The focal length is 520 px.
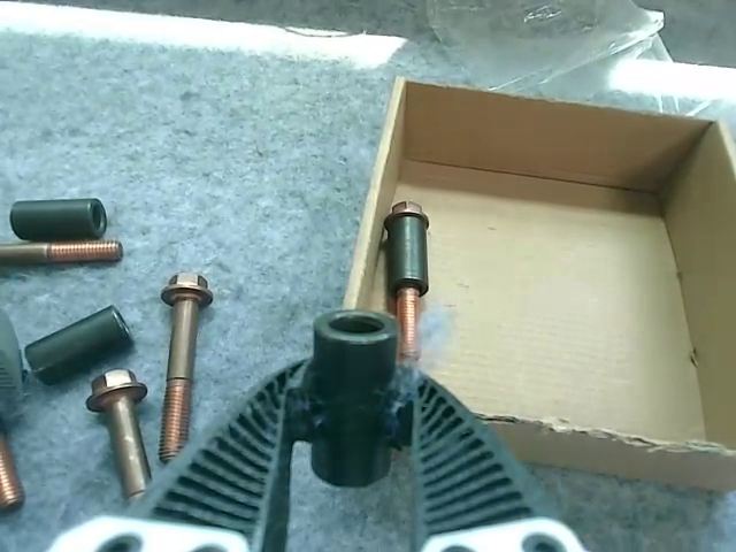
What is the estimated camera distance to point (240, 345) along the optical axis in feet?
0.71

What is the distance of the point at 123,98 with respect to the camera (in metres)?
0.30

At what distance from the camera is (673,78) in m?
0.34

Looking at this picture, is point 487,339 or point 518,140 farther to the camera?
point 518,140

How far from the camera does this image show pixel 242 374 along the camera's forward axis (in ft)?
0.69

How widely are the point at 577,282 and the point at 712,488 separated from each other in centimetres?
9.6

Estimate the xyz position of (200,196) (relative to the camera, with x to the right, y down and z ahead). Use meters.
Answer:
(-0.091, -0.040, 0.260)

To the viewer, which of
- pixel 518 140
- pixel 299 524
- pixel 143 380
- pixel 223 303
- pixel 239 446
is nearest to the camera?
pixel 239 446

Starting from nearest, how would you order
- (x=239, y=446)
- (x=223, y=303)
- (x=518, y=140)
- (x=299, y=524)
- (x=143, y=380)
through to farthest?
(x=239, y=446) < (x=299, y=524) < (x=143, y=380) < (x=223, y=303) < (x=518, y=140)

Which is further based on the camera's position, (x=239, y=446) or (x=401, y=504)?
(x=401, y=504)

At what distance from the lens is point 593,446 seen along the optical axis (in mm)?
166

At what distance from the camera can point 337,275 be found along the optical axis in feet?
0.78

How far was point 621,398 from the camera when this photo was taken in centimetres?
21.2

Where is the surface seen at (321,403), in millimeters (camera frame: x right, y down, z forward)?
(-13, 27, 112)

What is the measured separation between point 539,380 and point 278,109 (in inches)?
8.08

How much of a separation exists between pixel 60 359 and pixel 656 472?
0.726 ft

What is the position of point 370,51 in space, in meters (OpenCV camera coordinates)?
(-0.007, -0.146, 0.336)

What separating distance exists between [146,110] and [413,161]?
15.3 centimetres

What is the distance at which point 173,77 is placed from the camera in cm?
31.0

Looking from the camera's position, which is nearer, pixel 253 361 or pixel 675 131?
pixel 253 361

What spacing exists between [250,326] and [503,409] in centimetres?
11.0

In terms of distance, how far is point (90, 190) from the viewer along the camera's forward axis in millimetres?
258

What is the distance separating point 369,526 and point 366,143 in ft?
0.64
